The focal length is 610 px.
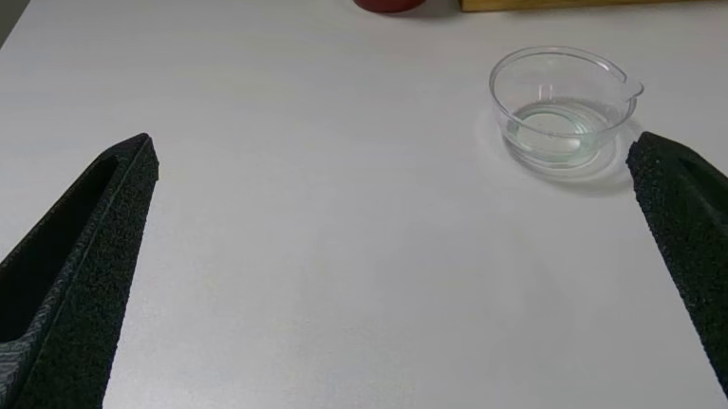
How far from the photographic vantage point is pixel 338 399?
0.292 meters

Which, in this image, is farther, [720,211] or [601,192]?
[601,192]

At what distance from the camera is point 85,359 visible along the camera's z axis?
0.289ft

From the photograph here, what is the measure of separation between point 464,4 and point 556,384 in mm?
326

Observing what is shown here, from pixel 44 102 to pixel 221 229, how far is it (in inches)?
7.91

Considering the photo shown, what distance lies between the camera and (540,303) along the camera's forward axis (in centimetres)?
32.4

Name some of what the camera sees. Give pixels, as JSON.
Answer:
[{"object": "clear glass container", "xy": [565, 109]}]

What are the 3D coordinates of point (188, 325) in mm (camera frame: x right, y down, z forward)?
(-91, 63, 320)

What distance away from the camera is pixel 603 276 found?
1.093 ft

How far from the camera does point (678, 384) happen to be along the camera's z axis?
0.959ft

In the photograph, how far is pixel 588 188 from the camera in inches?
14.76

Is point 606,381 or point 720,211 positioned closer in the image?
point 720,211

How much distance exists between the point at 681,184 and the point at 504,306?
0.732 ft

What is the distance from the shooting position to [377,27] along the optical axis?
49.6 cm

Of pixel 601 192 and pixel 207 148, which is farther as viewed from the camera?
pixel 207 148

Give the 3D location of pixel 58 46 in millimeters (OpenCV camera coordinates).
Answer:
(-255, -132, 496)

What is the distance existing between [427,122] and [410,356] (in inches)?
6.82

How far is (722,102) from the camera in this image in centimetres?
42.2
